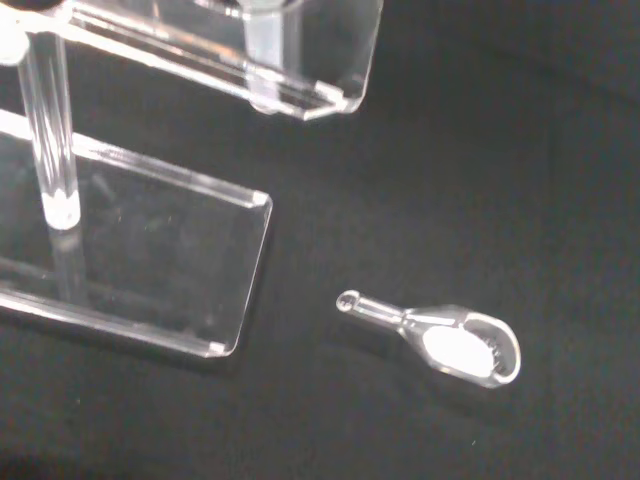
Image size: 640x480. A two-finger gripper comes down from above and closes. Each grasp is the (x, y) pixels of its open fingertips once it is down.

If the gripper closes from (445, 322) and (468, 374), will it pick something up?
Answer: No

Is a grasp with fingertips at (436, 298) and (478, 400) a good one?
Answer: Yes

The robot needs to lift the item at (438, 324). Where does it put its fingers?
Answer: [[455, 392], [458, 296]]

